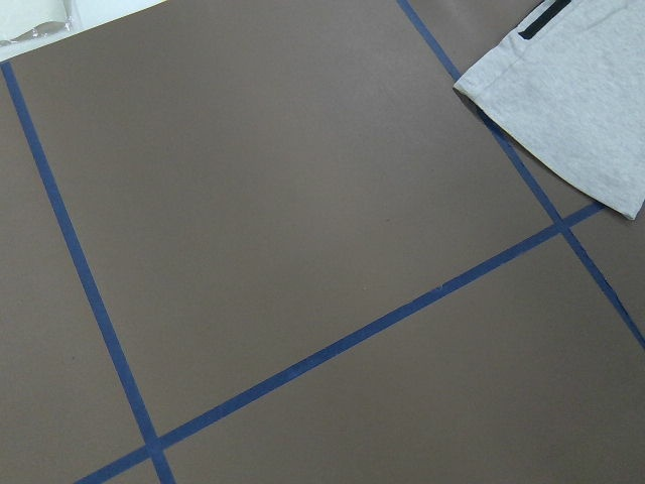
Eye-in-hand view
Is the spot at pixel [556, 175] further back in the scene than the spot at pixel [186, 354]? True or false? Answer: True
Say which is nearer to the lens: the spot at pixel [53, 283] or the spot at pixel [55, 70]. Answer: spot at pixel [53, 283]
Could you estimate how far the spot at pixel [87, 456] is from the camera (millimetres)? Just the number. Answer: 362
